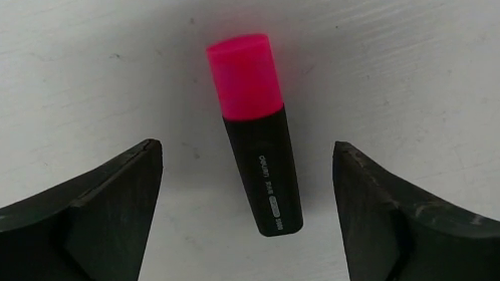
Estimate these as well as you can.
Query: teleop check: sideways distance from claw to the pink-capped black highlighter seen at [265, 182] (cm)?
Result: 0.8 cm right
